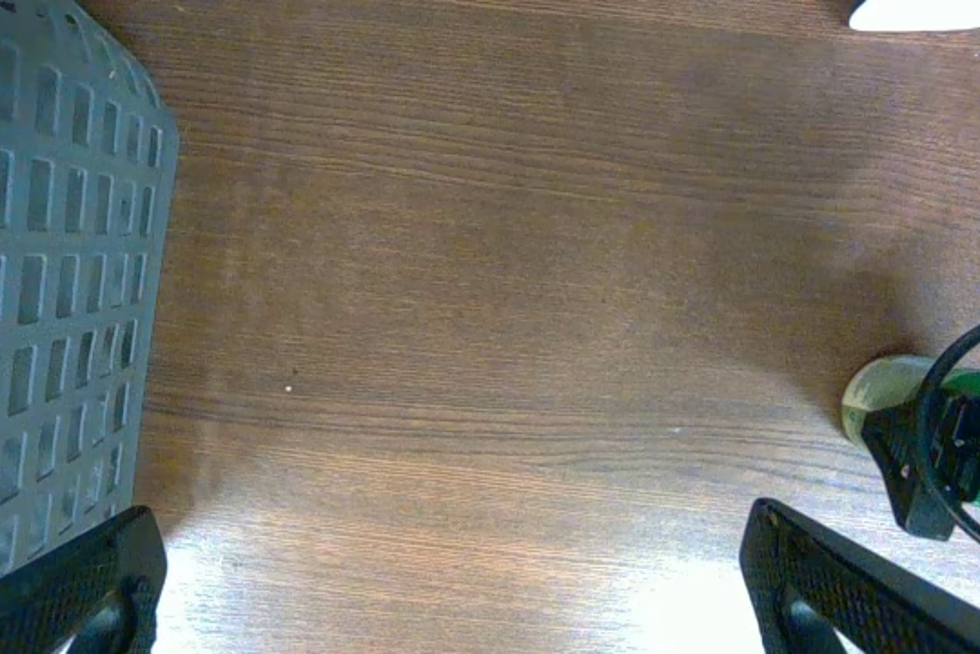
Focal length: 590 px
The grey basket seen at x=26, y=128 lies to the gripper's left.
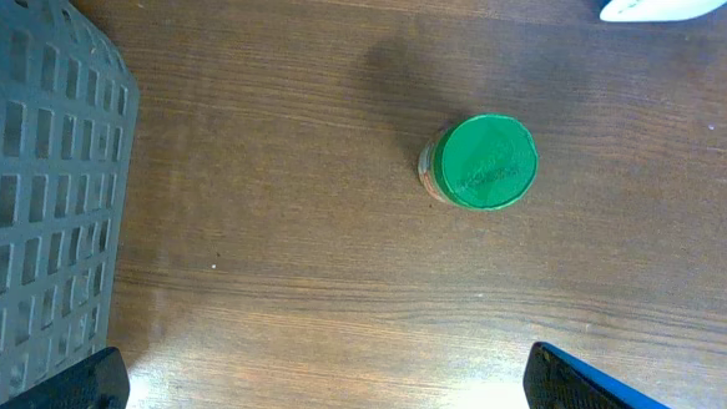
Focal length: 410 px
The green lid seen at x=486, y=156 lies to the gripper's right.
